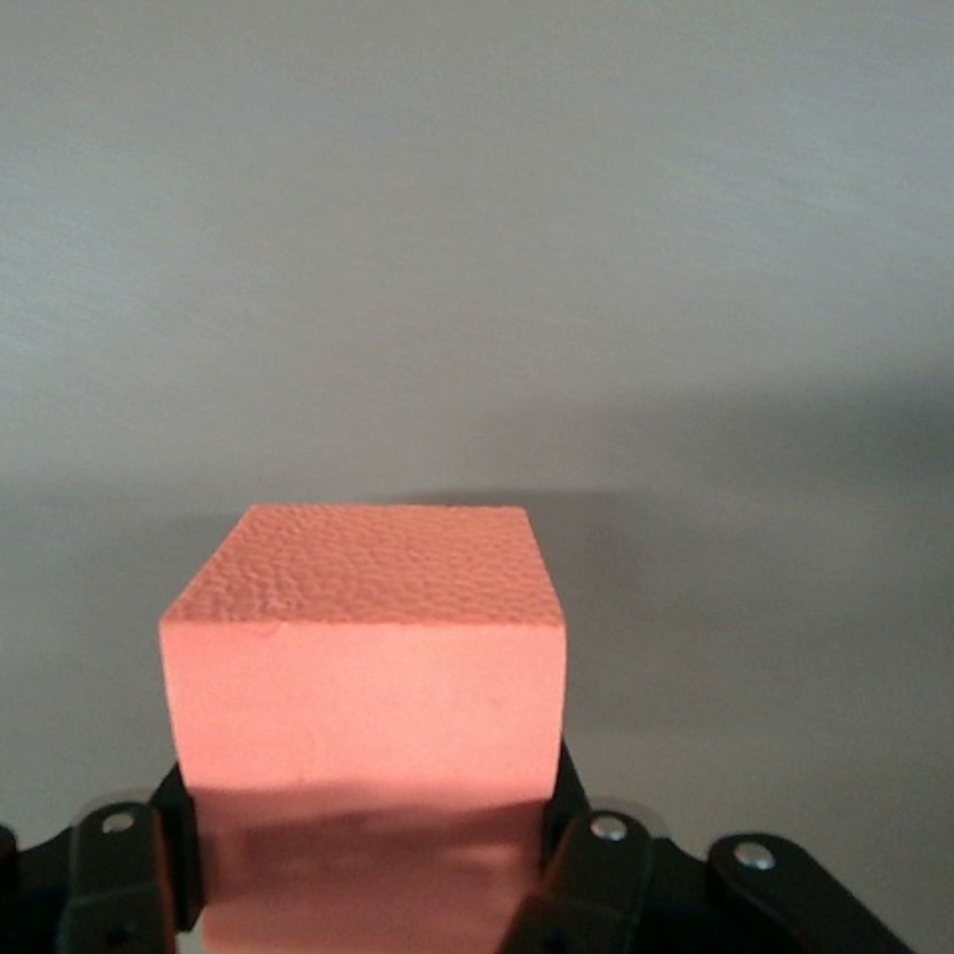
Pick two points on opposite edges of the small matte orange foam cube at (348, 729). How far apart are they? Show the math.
True size ≈ 5.9 cm
Edges: (173, 729), (561, 729)
Size in pixels = 561 − 173 = 388 px
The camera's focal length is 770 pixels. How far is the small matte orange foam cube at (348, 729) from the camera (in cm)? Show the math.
Distance = focal length × true size / size in pixels = 770 × 5.9 / 388 = 11.7 cm
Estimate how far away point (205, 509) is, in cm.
21.7
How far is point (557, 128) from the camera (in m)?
0.197
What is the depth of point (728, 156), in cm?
19.7
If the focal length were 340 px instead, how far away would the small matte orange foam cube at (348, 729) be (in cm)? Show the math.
Distance = focal length × true size / size in pixels = 340 × 5.9 / 388 = 5.2 cm
